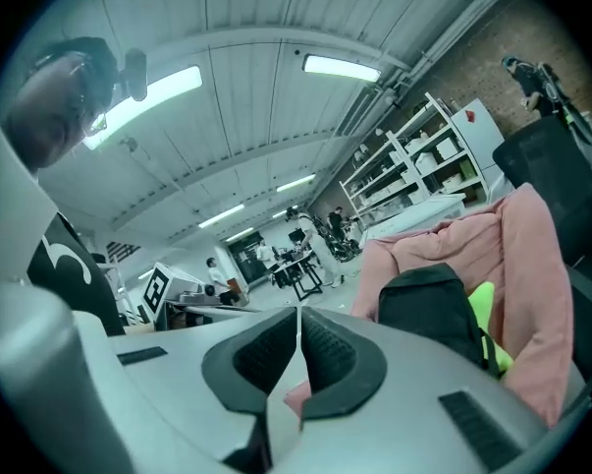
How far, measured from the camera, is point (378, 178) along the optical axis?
2993 mm

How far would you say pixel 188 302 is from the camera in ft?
0.556

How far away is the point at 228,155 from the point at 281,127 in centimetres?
110.6

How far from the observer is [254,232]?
5351 mm

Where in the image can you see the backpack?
(430, 304)

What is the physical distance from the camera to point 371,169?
10.777 ft

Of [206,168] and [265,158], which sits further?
[265,158]

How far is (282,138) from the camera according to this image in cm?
264.4

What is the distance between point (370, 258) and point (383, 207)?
326.6 cm

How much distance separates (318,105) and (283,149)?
3.547 ft

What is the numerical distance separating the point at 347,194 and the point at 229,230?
4276 millimetres

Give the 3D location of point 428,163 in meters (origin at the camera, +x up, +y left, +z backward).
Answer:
(1.255, -2.260, -1.862)

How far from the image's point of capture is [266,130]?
227.2cm

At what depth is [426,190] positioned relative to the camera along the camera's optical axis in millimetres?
2081

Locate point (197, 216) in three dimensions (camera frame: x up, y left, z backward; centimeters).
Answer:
(57.7, 282.3, -381.1)

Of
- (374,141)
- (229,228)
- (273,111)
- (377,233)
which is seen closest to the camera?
(377,233)

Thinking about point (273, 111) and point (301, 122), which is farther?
point (301, 122)

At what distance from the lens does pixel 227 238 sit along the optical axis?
5.123 meters
